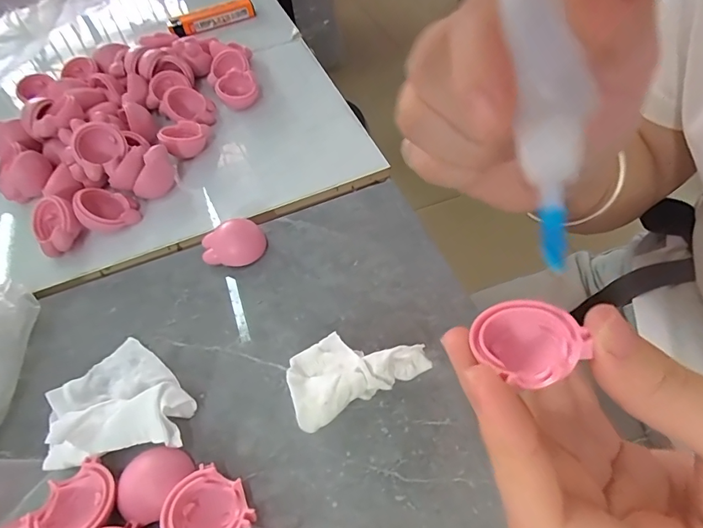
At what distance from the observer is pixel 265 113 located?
1.050 ft

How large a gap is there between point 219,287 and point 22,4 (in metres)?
0.664

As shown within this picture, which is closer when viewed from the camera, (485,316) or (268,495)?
(485,316)

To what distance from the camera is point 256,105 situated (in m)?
0.323

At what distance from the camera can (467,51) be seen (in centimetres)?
12.1

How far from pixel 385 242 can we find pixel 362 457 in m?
0.112

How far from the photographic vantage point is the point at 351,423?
18.8cm

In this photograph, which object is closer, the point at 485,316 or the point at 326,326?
the point at 485,316

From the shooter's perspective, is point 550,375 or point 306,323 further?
point 306,323

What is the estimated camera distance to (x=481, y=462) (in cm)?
17.4

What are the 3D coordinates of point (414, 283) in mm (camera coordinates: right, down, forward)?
(33, 10, 226)

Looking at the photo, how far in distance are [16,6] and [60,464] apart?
2.265 ft

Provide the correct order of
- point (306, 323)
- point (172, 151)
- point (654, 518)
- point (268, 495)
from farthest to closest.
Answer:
1. point (172, 151)
2. point (306, 323)
3. point (268, 495)
4. point (654, 518)

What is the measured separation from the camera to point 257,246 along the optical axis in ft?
0.792

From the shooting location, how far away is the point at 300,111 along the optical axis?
318mm

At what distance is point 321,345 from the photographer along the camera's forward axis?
201 mm

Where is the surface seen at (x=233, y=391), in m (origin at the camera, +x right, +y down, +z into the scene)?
(-0.054, 0.058, 0.201)

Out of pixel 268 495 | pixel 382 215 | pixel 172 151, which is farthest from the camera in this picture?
pixel 172 151

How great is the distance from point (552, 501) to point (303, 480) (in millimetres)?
104

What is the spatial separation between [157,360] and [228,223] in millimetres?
79

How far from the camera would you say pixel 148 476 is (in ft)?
0.561

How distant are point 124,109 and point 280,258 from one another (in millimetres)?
166

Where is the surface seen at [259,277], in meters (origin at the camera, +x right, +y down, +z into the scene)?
(-0.050, 0.007, 0.236)
